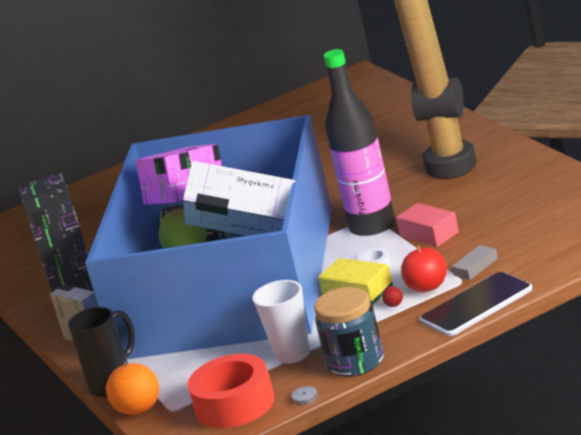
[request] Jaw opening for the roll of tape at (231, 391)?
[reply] 0.11m
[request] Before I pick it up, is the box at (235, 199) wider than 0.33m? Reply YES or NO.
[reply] NO
